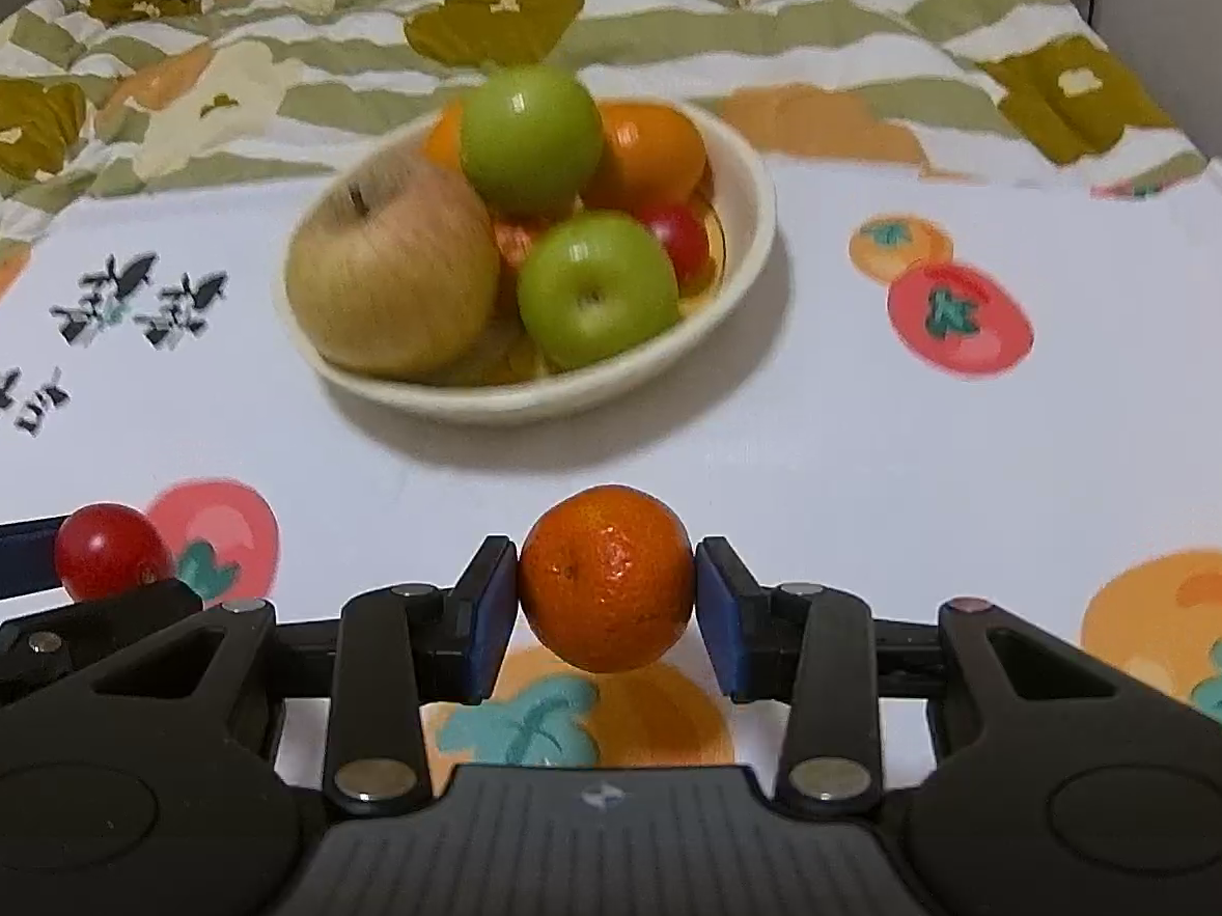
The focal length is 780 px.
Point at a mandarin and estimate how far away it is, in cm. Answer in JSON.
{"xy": [607, 577], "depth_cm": 12.9}
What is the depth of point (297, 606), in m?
0.228
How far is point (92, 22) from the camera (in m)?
1.109
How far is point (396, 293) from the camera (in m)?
0.221
